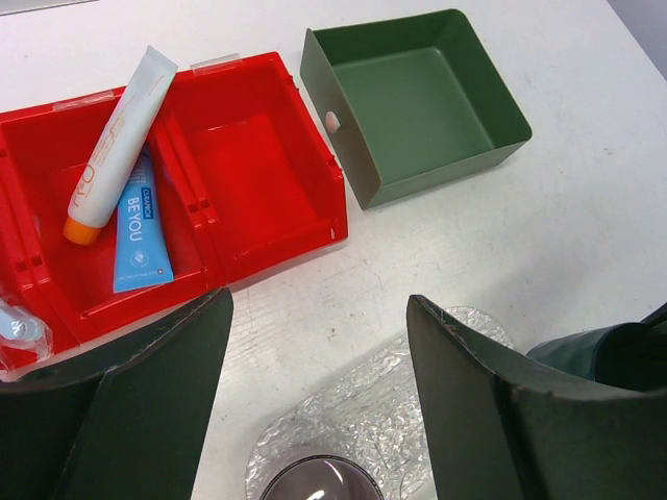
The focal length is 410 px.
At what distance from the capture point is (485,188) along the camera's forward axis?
0.473m

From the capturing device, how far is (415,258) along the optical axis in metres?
0.427

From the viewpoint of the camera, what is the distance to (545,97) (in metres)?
0.539

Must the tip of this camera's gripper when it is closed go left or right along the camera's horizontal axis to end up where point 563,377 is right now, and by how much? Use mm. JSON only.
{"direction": "right", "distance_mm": 50}

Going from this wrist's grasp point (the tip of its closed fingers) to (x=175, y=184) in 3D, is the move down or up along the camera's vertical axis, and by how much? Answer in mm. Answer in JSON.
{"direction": "up", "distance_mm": 72}

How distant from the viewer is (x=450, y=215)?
45.2 cm

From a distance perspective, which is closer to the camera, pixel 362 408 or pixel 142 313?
pixel 142 313

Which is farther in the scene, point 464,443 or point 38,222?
point 38,222

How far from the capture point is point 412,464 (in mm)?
364

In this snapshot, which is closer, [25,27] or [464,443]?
[464,443]

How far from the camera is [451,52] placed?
0.499 meters

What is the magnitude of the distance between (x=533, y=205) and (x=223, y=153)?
35.6 cm

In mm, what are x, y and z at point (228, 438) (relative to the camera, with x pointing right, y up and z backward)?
(-86, -154, -341)

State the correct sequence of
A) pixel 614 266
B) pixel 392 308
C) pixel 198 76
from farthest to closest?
1. pixel 614 266
2. pixel 392 308
3. pixel 198 76

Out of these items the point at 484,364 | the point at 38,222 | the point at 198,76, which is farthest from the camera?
the point at 198,76

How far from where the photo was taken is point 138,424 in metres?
0.081

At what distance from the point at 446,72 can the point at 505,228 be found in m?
0.212

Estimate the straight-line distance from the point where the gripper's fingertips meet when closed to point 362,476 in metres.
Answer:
0.181

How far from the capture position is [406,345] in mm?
396

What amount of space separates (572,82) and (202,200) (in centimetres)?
53.2

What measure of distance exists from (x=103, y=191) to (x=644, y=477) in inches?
14.56

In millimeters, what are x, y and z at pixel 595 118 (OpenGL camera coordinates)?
(357, 184, -547)

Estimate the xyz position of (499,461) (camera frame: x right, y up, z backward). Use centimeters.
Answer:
(2.8, -3.4, -6.7)

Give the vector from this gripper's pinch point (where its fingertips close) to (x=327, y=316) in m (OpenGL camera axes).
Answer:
(0.002, -0.041, -0.241)

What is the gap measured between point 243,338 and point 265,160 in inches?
7.10

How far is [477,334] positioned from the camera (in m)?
0.102

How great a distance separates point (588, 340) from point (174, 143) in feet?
1.106
